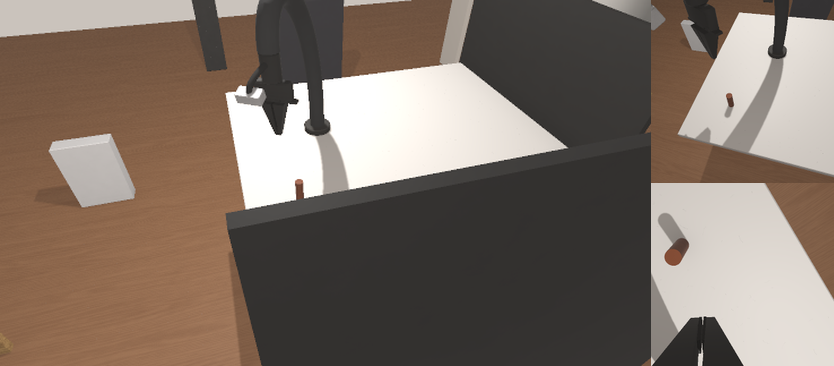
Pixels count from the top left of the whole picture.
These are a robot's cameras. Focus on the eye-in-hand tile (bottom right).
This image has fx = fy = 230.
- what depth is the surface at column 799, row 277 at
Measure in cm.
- Maybe 37.4 cm.
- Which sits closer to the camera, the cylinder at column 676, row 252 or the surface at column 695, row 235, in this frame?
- The nearer one is the cylinder at column 676, row 252.
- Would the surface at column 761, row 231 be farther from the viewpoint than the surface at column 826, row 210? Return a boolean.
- False
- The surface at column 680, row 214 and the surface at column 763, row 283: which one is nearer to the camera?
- The surface at column 680, row 214, I think.
